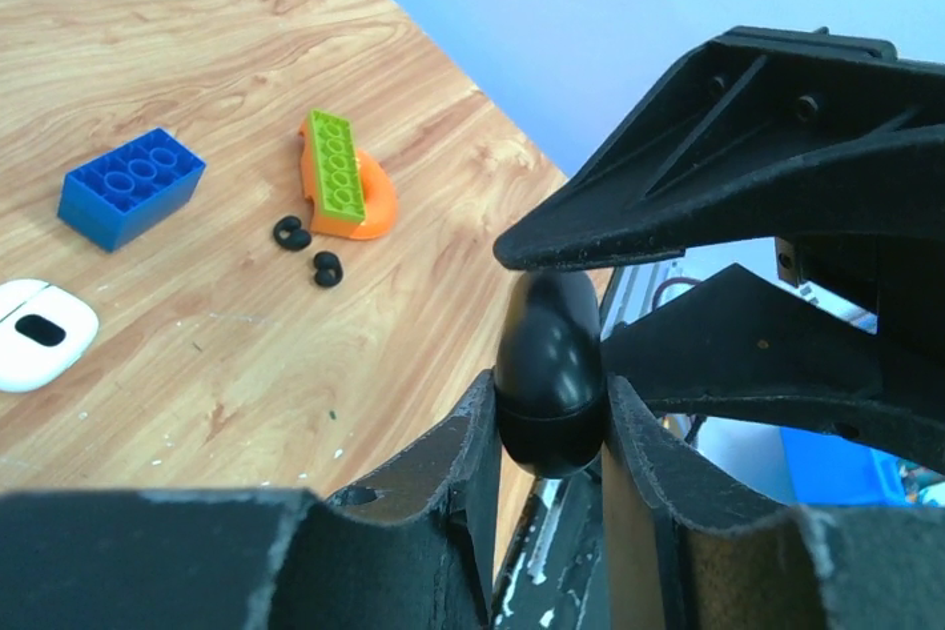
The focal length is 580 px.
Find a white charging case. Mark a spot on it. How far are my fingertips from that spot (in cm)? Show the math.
Where the fingertips would meet: pixel (554, 383), depth ≈ 14.9 cm
White charging case: pixel (41, 324), depth ≈ 26.8 cm
Ahead = object depth − fingertip depth = 26.8 − 14.9 = 11.9 cm
Right of the fingertips ≈ -24.3 cm
Down from the fingertips ≈ -1.3 cm
Straight-line distance = √(ahead² + right² + down²) = √(11.9² + (-24.3)² + (-1.3)²) = 27.1 cm
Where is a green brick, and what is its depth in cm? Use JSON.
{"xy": [332, 137], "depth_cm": 44.3}
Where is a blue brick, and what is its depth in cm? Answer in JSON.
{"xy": [128, 189], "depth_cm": 30.9}
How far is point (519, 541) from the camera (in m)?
0.421
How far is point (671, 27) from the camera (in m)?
0.638
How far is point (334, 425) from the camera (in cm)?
36.8
